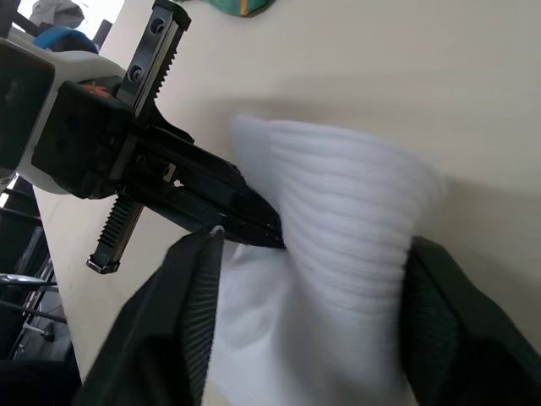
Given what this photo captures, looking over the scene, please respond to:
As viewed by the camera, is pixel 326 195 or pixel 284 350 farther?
pixel 284 350

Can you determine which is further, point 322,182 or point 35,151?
point 35,151

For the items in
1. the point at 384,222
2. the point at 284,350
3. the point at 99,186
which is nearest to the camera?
the point at 384,222

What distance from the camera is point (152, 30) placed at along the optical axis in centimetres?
13.0

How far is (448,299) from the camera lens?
6.1 centimetres

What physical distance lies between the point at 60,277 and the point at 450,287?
38.1cm

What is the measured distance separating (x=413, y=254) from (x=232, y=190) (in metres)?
0.07

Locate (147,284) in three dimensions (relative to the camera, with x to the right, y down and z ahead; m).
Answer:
(-0.027, 0.018, 0.071)

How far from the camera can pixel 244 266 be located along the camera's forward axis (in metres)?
0.14

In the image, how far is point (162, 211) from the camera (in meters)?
0.14

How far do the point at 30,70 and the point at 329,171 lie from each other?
0.11 m

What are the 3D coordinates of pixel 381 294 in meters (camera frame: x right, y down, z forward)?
(0.023, 0.020, 0.069)

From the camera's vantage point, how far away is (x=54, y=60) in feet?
0.38

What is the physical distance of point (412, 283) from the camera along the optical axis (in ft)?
0.23

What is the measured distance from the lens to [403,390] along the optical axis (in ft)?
0.24

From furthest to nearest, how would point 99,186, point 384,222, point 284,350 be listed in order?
1. point 99,186
2. point 284,350
3. point 384,222

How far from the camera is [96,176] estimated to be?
4.90 inches

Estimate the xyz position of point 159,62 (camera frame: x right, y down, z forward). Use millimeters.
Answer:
(-44, -55, 130)

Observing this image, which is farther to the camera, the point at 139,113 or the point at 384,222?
the point at 139,113

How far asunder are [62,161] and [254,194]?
0.07 m

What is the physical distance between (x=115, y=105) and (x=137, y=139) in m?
0.02

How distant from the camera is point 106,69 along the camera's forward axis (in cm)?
13.1

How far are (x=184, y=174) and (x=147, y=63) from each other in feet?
0.15
